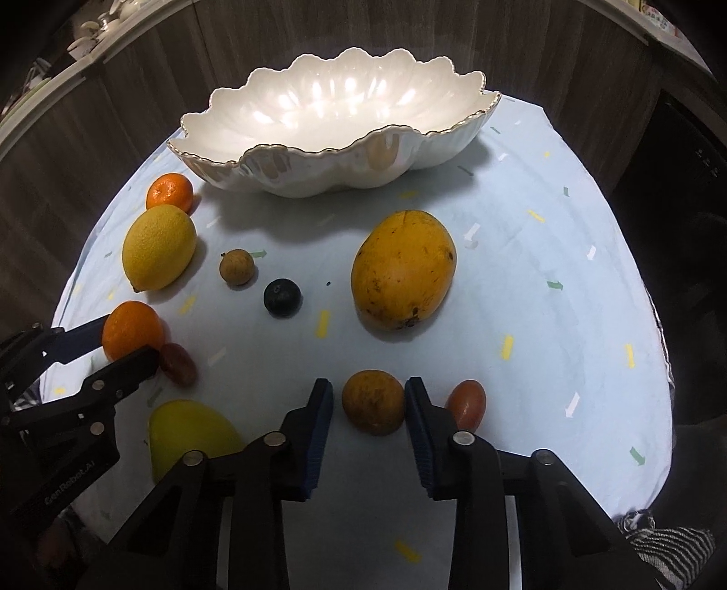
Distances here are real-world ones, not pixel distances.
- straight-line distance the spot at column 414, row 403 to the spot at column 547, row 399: 76 mm
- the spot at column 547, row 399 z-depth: 116 mm
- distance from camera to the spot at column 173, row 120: 473 mm
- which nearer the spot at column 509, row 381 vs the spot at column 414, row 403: the spot at column 414, row 403
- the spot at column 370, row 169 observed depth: 142 mm
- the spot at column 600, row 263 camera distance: 147 mm
